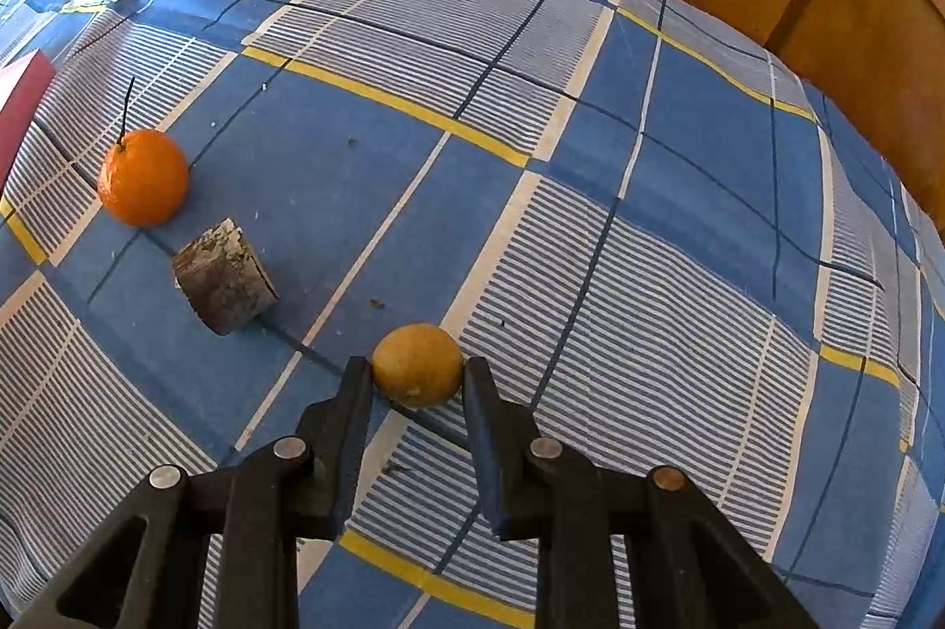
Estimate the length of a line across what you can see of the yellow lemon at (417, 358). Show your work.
Actual size: about 2.5 cm
Edges: (412, 324), (425, 407)
Size in the image = sqrt((425 - 412)^2 + (407 - 324)^2) = 84 px
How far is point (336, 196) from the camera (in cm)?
16.1
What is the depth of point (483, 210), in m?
0.16
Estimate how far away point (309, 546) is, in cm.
10.8
